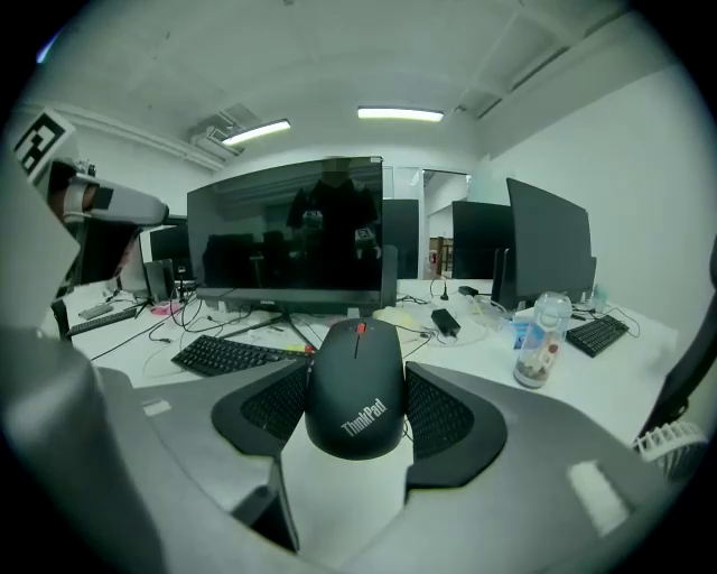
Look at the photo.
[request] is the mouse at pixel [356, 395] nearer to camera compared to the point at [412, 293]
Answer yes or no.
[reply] yes
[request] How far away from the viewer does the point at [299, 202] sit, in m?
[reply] 0.362 m
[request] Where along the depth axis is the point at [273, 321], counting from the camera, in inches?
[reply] 19.7 in
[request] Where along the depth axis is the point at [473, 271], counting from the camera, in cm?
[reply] 69.6 cm
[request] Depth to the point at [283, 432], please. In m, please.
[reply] 0.060 m
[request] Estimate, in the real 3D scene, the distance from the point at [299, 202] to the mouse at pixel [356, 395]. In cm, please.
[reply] 40.3 cm
